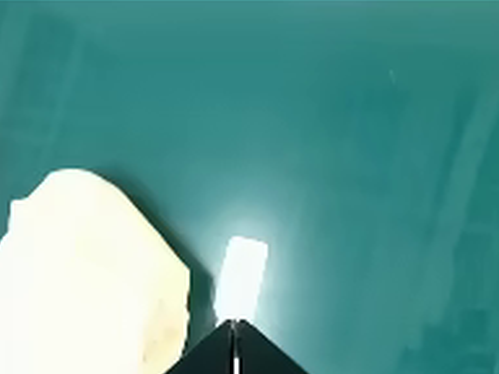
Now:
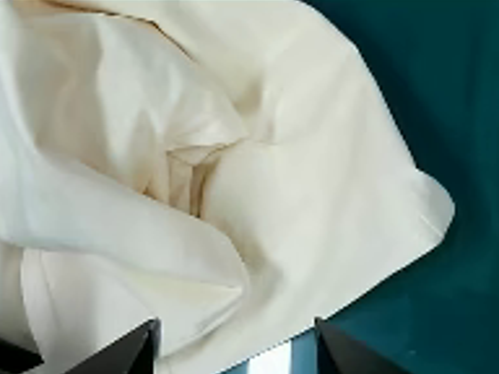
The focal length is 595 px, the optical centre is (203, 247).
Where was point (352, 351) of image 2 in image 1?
on the gripper
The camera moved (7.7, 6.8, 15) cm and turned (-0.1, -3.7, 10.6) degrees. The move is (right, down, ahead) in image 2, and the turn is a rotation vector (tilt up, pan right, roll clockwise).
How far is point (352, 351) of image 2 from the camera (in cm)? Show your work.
In image 1: it moves with the camera, so can't triangulate
Depth ≈ 13.9 cm
